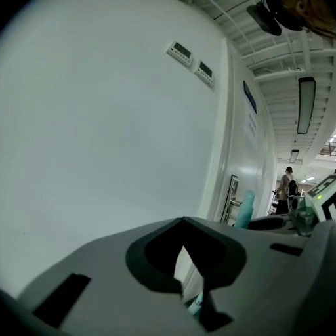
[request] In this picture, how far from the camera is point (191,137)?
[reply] About 274 mm from the camera.
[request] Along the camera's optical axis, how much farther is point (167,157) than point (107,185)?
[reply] Point (167,157) is 60 mm farther back.
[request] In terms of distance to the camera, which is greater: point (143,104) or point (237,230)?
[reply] Probably point (143,104).
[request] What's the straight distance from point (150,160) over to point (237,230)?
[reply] approx 201 mm
